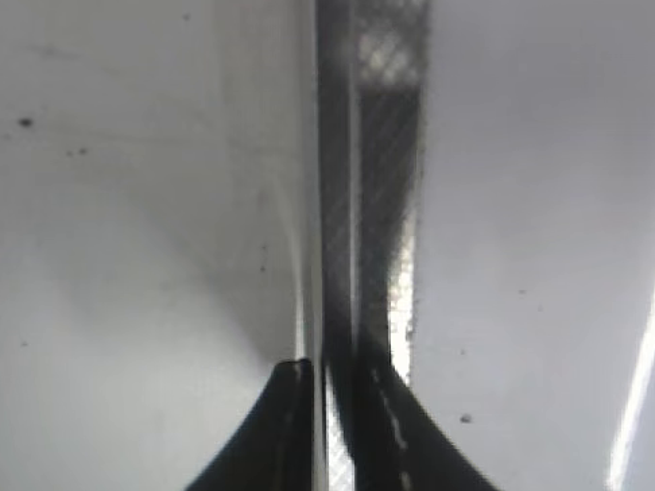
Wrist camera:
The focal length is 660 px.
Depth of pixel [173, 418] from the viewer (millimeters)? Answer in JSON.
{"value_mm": 110}

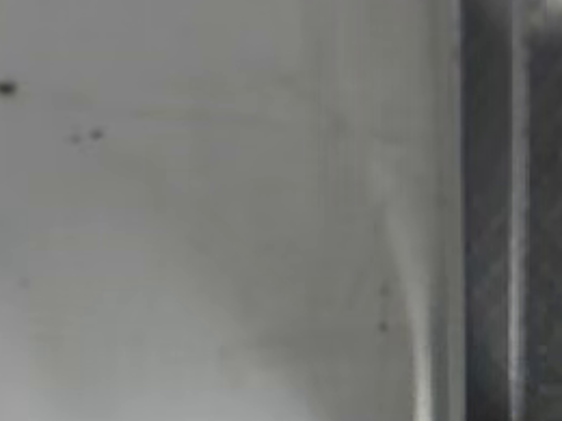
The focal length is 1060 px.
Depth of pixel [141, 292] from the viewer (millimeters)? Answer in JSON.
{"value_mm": 95}

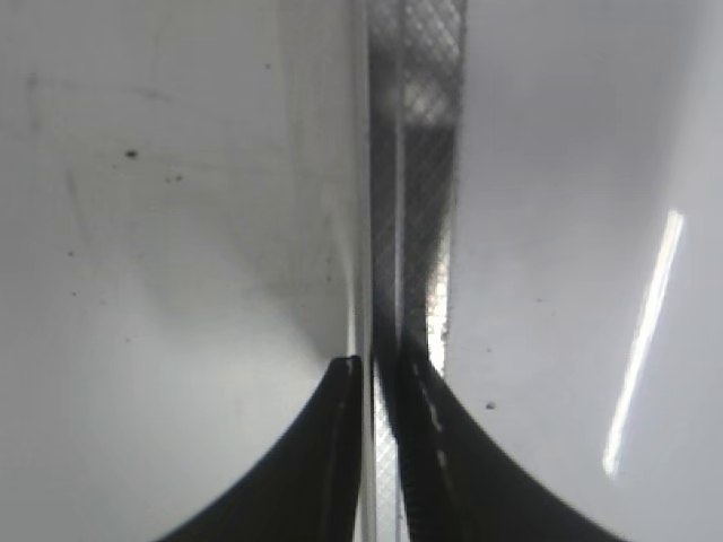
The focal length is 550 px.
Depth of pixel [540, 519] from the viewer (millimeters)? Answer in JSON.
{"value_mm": 65}

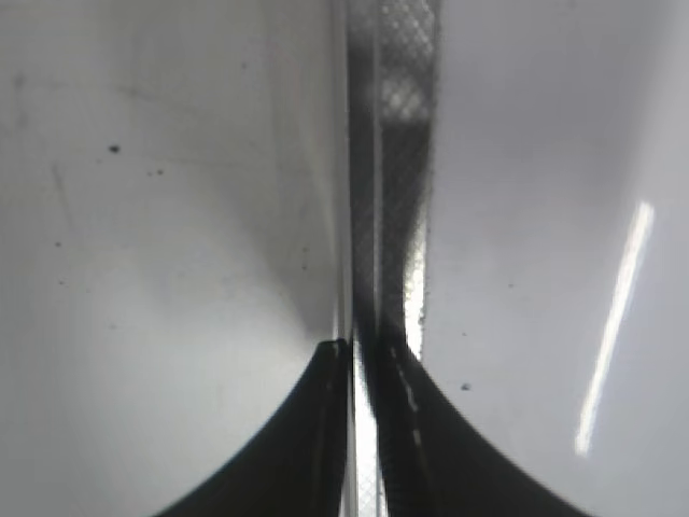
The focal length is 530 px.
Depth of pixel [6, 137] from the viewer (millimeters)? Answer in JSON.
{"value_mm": 83}

